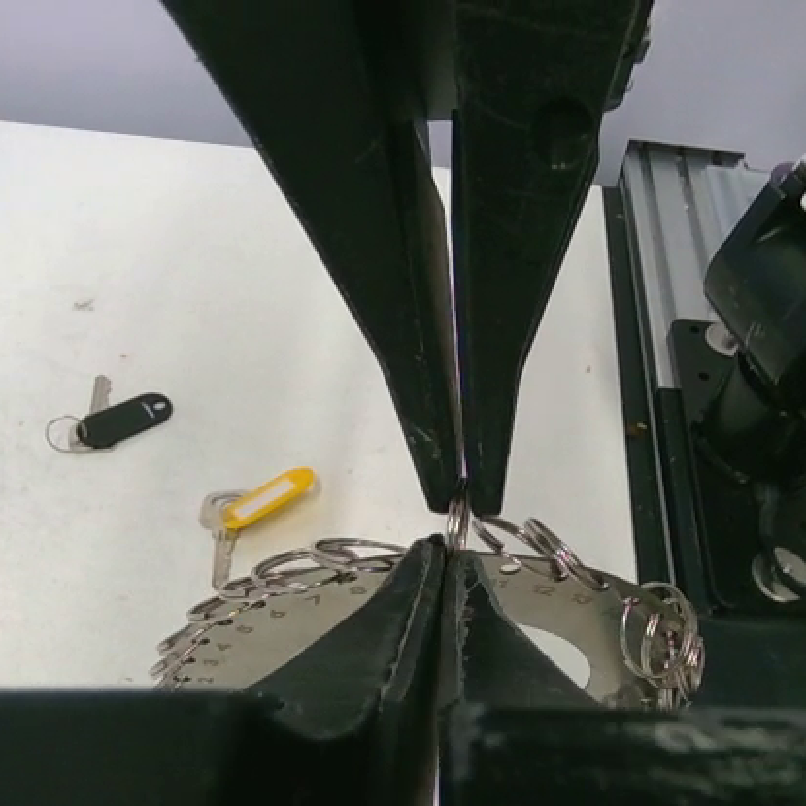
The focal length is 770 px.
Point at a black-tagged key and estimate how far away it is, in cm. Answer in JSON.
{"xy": [140, 412], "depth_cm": 39.7}
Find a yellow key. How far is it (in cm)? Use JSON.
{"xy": [292, 484], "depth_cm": 36.7}
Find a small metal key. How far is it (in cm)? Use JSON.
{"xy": [210, 513], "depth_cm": 36.8}
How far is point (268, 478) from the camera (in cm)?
38.5
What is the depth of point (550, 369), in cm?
44.9
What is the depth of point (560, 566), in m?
0.165
